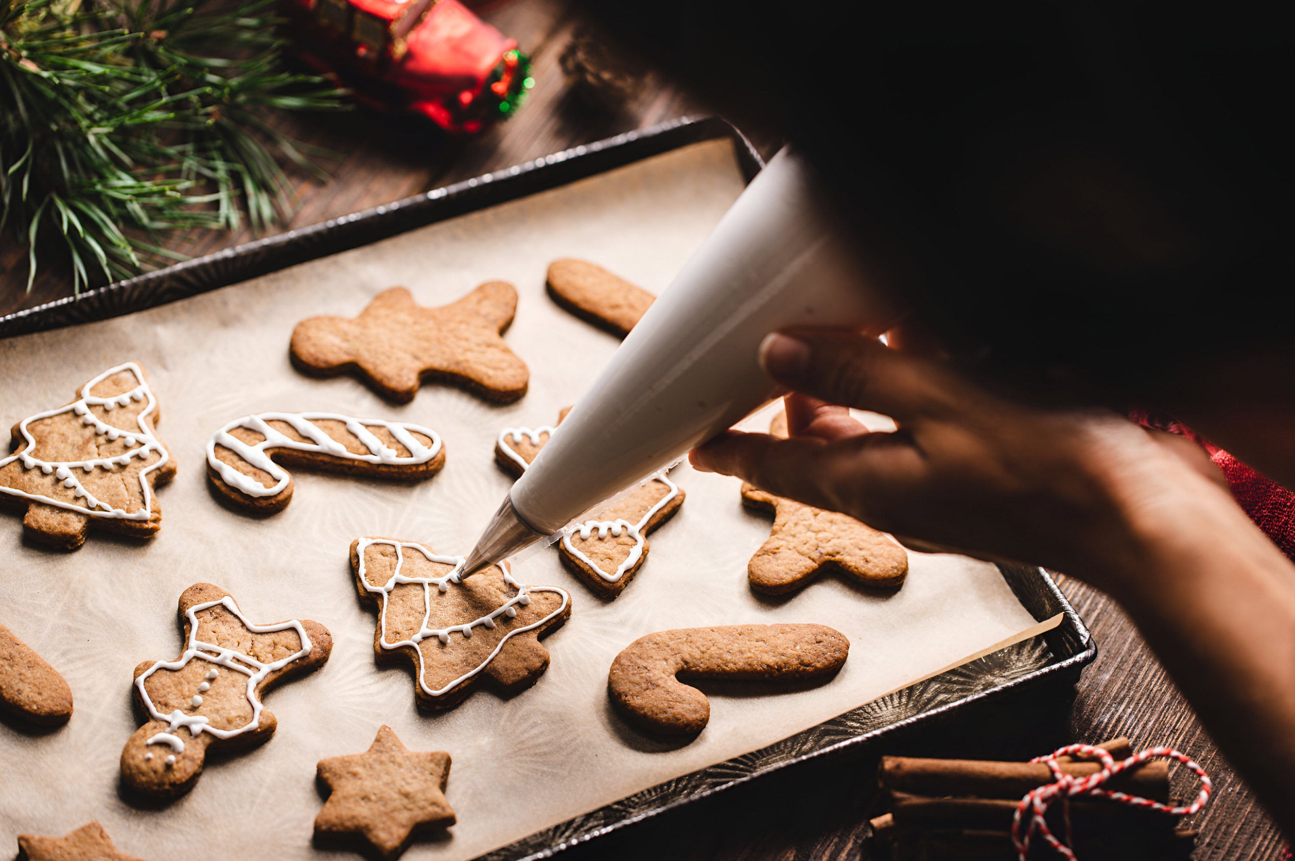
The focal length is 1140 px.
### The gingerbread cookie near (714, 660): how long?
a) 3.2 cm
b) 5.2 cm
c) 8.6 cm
c

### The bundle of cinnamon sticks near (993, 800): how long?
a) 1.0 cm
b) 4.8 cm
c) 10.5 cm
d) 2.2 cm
c

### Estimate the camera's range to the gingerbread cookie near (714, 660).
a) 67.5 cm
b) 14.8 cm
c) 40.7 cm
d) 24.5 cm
c

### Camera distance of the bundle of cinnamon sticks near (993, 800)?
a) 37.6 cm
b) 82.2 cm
a

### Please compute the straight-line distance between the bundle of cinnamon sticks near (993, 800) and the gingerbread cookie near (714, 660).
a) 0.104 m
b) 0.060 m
a

